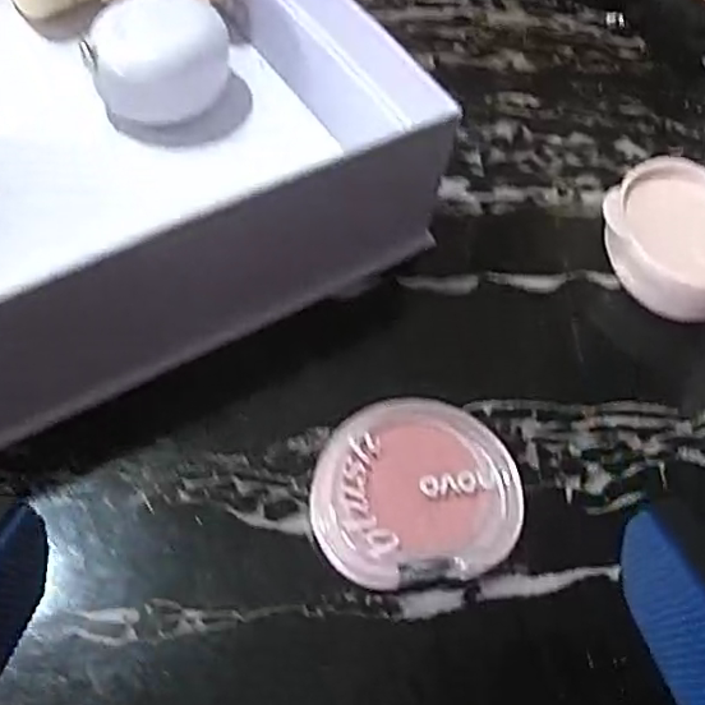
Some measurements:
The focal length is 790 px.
**Suppose a camera move to centre the open lilac gift box located at (58, 280) is too large. Which side of centre will the open lilac gift box located at (58, 280) end up on, right or left?**
right

**Which side of the photo, bottom or top, should a crop start from so that the pale blue jar disappears before the round blush compact?**
top

**If the round blush compact slides right in the image, does the sideways gap between it and the pale blue jar get smaller?**
no

**Would sliding the pale blue jar leftward in the image start closing the horizontal gap to the round blush compact?**
no

